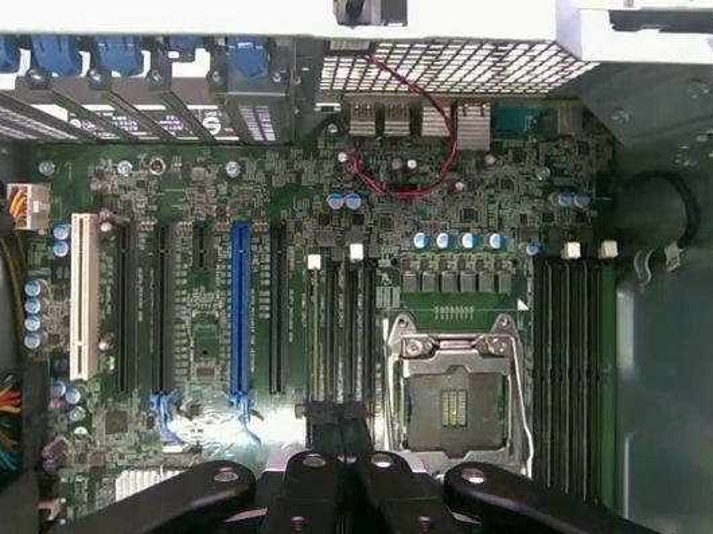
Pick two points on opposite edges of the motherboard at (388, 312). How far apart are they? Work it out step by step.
Physical size ≈ 31.9 cm
Edges: (29, 333), (605, 300)
Size in the image = √((605 − 29)² + (333 − 300)²) = 577 px
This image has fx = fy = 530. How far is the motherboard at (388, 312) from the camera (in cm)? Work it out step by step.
Distance from the camera = focal length × physical size ÷ size in the image = 530 × 31.9 ÷ 577 = 29.3 cm
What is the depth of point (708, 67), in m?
0.17
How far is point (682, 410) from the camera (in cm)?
25.0
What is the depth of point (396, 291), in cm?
29.5
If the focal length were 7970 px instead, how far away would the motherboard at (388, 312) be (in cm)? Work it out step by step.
Distance from the camera = focal length × physical size ÷ size in the image = 7970 × 31.9 ÷ 577 = 440.6 cm
